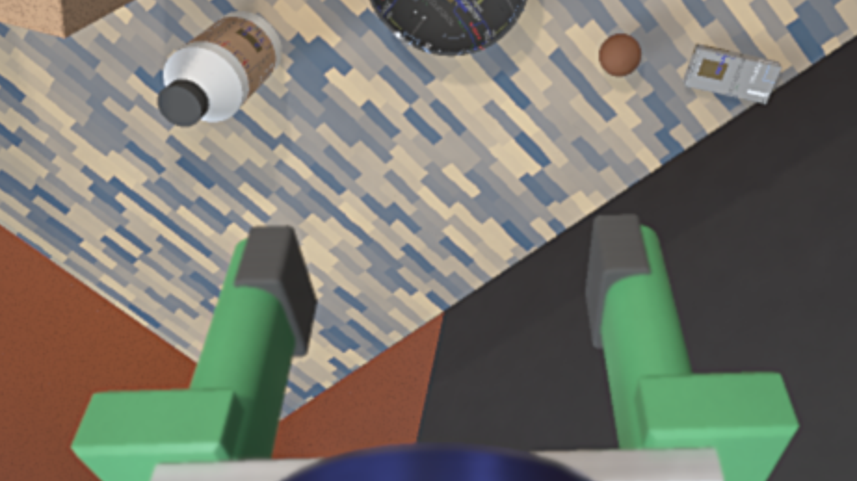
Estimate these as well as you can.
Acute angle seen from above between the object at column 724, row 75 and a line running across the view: 8 deg
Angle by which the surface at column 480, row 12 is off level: 40 deg
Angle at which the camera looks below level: 53 deg
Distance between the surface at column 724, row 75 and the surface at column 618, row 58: 8.7 cm
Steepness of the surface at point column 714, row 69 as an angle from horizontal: 0 deg
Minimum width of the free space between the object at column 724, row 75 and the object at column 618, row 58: 4.0 cm
